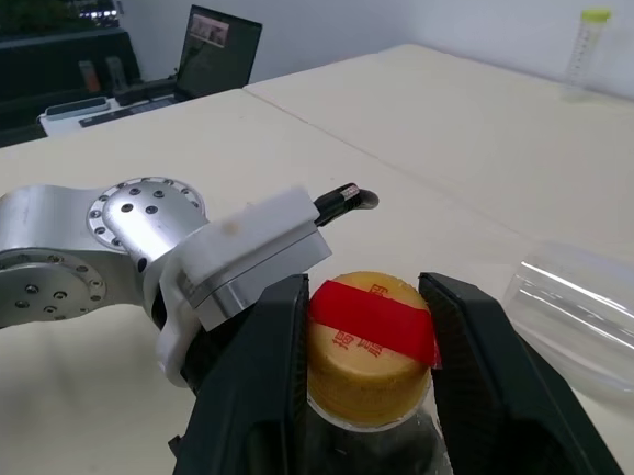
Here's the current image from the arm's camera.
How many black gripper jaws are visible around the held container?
There are two black gripper jaws.

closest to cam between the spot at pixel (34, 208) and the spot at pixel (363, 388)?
the spot at pixel (363, 388)

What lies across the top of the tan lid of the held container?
A red strip with printed characters

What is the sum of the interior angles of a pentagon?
540 degrees

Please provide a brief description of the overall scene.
A black gripper holds a container with a tan lid and a red strip above a pale tabletop. A silver and white robotic arm or hand extends from the left, and a clear plastic object lies on the right. An open laptop and a clear tube with a yellow-green cap are visible in the background.

